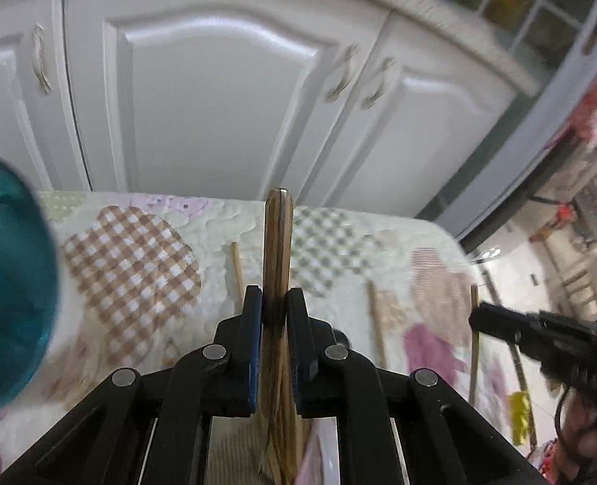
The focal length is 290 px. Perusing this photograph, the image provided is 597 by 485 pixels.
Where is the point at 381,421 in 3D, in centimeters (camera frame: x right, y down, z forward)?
(1.9, 4.0, 5.5)

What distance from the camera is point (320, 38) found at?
1.011 feet

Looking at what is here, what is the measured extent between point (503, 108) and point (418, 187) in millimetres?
300

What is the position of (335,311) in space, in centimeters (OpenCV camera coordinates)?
(3.4, 6.4, 26.3)

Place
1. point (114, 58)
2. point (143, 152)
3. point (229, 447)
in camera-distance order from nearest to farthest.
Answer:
point (229, 447) → point (114, 58) → point (143, 152)

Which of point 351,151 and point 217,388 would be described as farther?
point 351,151

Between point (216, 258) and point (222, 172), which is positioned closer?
point (216, 258)

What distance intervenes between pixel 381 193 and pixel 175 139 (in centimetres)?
47.0

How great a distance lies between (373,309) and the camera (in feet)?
0.91

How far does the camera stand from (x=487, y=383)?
27.1cm

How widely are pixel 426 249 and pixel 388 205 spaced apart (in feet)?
1.29

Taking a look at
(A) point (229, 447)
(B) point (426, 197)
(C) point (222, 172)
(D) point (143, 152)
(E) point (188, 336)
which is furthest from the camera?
(B) point (426, 197)

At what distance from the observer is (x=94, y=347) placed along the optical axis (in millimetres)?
172

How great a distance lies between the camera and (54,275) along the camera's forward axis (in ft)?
0.29

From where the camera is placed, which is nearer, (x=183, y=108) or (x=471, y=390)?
(x=471, y=390)

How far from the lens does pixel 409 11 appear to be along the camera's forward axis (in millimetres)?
266

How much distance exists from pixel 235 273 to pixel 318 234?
99mm

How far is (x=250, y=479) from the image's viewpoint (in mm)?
161

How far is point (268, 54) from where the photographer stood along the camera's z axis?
12.38 inches

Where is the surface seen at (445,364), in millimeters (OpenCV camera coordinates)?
(162, 133, 270)

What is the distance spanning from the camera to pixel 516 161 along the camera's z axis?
57.6 centimetres

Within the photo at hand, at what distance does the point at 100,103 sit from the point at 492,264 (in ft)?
5.35

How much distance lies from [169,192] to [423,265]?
0.43 metres
